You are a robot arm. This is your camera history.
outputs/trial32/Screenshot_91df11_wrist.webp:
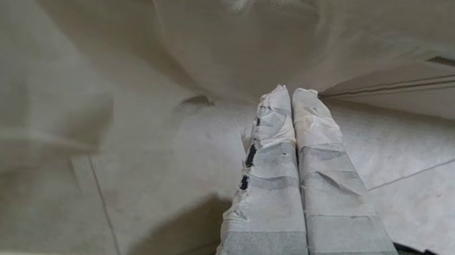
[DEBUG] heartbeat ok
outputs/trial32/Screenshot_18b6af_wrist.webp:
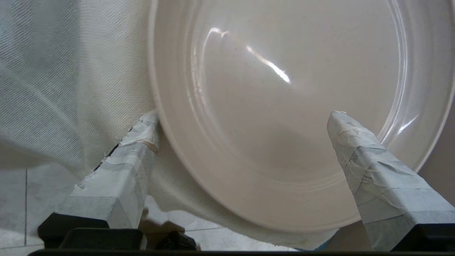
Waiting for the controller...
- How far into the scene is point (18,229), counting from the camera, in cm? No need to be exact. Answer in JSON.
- {"answer_cm": 51}
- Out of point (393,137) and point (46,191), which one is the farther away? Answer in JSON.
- {"answer": "point (46,191)"}
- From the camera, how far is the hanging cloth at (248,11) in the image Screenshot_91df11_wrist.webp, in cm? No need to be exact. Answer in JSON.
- {"answer_cm": 22}
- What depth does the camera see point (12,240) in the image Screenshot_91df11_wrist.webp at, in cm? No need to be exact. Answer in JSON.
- {"answer_cm": 64}
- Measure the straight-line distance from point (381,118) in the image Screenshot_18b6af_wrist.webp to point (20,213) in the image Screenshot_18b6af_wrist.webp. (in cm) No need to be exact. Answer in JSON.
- {"answer_cm": 70}
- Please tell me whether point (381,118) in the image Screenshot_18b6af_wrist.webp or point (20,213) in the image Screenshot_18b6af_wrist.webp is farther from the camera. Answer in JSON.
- {"answer": "point (20,213) in the image Screenshot_18b6af_wrist.webp"}
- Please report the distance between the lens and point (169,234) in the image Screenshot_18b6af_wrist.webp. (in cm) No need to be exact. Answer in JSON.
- {"answer_cm": 62}
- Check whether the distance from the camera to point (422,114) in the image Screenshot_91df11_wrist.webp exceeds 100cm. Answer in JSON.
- {"answer": false}
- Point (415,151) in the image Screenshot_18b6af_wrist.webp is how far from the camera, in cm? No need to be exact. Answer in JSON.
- {"answer_cm": 16}
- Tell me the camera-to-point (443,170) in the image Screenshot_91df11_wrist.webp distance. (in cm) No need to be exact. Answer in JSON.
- {"answer_cm": 73}
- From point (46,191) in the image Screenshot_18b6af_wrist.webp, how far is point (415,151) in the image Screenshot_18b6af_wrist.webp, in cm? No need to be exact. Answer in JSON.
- {"answer_cm": 67}
